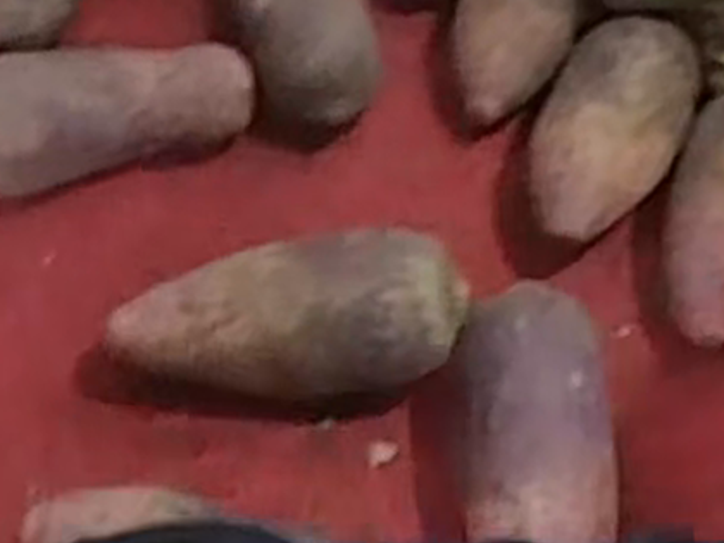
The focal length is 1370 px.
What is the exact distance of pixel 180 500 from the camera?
2.005 ft

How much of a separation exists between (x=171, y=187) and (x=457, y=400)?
203 mm

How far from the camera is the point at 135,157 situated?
0.732m

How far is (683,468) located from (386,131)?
24.0 cm

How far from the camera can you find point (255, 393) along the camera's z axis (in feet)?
2.216

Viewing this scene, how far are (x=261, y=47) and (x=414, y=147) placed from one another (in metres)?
0.100

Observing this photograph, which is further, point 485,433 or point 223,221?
point 223,221

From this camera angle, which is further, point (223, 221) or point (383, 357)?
point (223, 221)

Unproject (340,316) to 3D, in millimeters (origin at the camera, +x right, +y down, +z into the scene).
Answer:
(-10, 21, 648)

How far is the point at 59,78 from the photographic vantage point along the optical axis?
28.02 inches

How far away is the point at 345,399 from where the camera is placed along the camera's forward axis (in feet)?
2.226

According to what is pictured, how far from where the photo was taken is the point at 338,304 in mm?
648

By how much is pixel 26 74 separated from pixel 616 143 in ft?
1.000

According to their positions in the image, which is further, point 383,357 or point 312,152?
point 312,152

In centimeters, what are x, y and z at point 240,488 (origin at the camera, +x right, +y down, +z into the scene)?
(-6.1, 10.8, 67.6)

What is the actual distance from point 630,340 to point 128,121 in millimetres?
288

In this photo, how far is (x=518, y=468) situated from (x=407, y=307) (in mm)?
93

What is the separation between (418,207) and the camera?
773 millimetres

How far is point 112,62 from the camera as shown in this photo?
0.725 meters

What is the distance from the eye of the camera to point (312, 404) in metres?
0.681

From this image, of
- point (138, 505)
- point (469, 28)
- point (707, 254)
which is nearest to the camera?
point (138, 505)

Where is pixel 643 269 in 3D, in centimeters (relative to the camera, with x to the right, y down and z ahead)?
(15.6, 0.0, 77.1)

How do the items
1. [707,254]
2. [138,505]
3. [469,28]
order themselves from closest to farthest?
[138,505] < [707,254] < [469,28]
